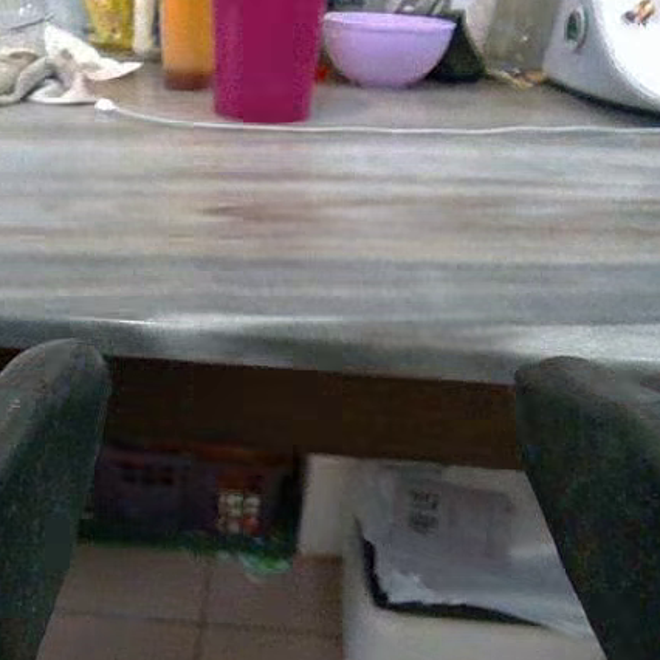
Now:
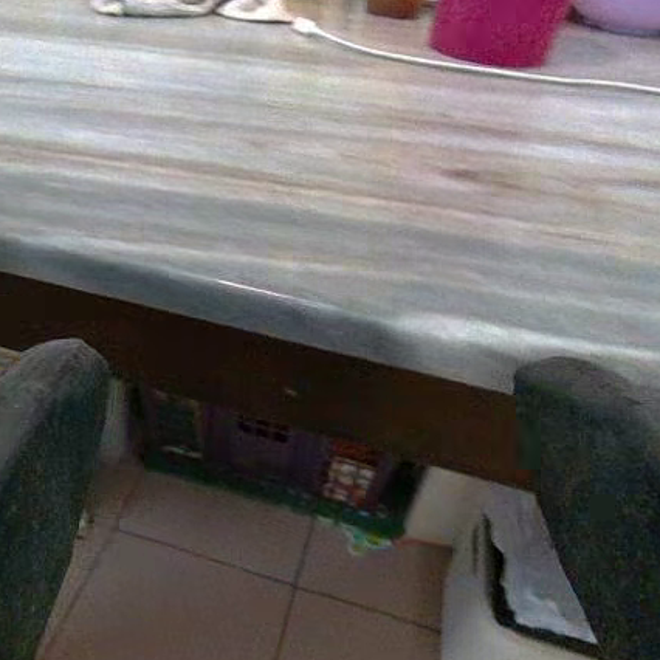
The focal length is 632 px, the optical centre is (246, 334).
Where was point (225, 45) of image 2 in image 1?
[34, 127]
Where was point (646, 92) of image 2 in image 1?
[383, 133]
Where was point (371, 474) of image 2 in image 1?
[257, 501]
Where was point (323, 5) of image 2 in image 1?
[128, 85]
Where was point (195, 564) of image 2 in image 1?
[101, 625]
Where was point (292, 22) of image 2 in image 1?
[95, 102]
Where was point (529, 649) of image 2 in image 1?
[411, 629]
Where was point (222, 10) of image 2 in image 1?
[31, 97]
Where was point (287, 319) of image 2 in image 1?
[66, 338]
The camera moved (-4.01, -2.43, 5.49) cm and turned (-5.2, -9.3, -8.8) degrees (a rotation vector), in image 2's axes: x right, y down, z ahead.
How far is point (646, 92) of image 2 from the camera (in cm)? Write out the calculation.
Same point in image 1: (383, 133)
Lens distortion: small
Without the rotation = (383, 133) rotated by (5.2, 9.3, 8.8) degrees = (539, 89)
Disparity in x = 539 - 646 = -107 px
Pixels from centre = 539 - 246 = 293 px
Depth = (focal length * move right - pixels from centre * move ahead) / disparity = (632 * (-4.01) - 293 * 5.49) / (-107) = (-2534.32 - 1608.57) / (-107) = -4142.89 / (-107) = 38.7 cm
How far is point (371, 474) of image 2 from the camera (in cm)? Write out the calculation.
Same point in image 1: (257, 501)
Lens distortion: small
Without the rotation = (257, 501) rotated by (5.2, 9.3, 8.8) degrees = (338, 450)
Disparity in x = 338 - 371 = -33 px
Pixels from centre = 338 - 246 = 92 px
Depth = (focal length * move right - pixels from centre * move ahead) / disparity = (632 * (-4.01) - 92 * 5.49) / (-33) = (-2534.32 - 505.08) / (-33) = -3039.4 / (-33) = 92.1 cm
